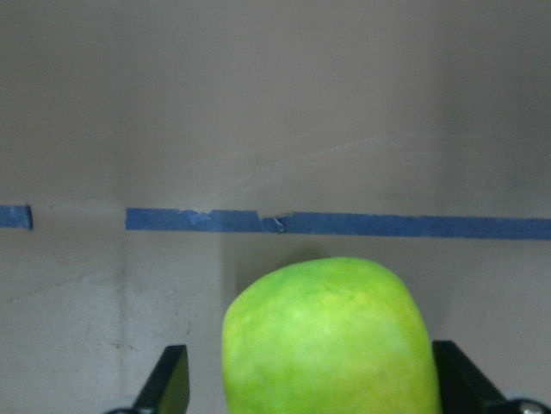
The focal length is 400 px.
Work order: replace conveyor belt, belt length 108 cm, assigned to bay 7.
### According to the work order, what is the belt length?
The belt length is 108 cm.

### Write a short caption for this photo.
Shiny green fruit between gripper fingers

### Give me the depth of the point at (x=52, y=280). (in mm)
Roughly 183 mm.

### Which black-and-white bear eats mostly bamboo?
The giant panda

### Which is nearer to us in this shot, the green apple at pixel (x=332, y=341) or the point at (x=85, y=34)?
The green apple at pixel (x=332, y=341), by the look of it.

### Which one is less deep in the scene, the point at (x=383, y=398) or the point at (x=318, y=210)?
Looks like the point at (x=383, y=398).

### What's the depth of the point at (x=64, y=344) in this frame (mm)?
Estimated at 185 mm.

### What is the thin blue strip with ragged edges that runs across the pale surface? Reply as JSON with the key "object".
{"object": "tape"}

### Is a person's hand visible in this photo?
No, there isn't one.

